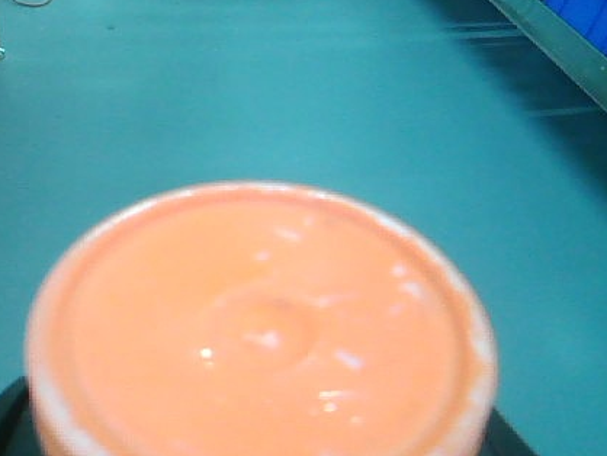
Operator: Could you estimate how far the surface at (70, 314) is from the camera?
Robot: Approximately 8.4cm.
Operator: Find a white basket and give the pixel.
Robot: No white basket in view, so I can't say.
